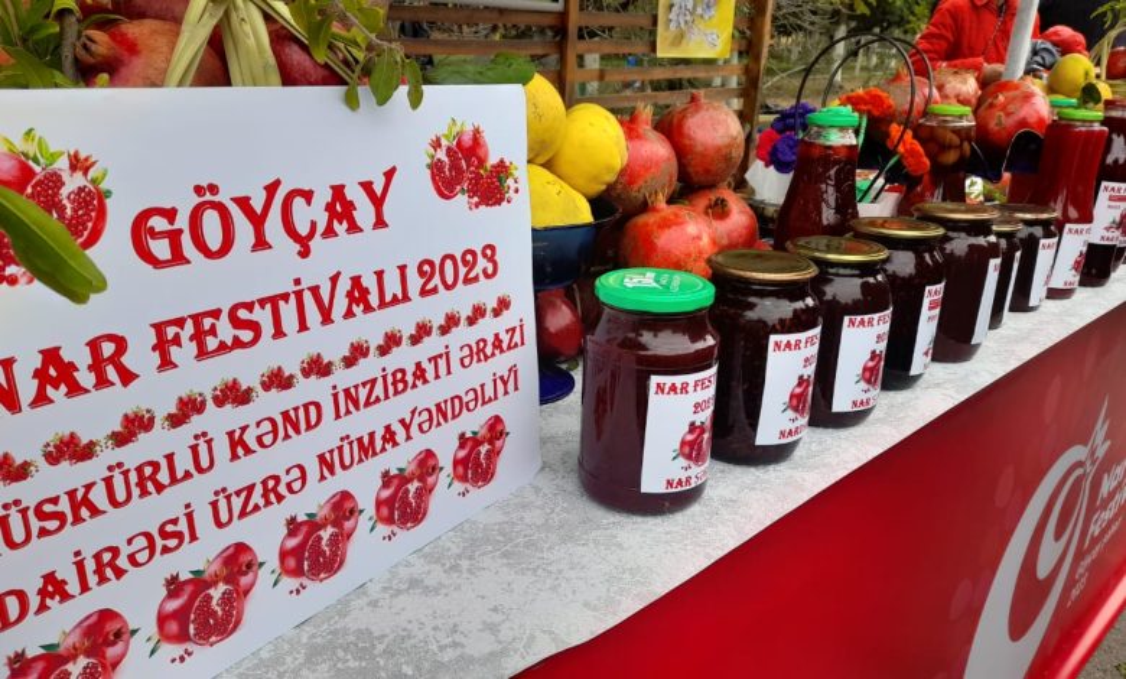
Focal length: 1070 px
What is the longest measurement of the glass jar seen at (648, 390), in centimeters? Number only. 17.3
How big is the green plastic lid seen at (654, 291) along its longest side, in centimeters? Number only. 8.4
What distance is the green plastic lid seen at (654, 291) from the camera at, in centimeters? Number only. 75.2
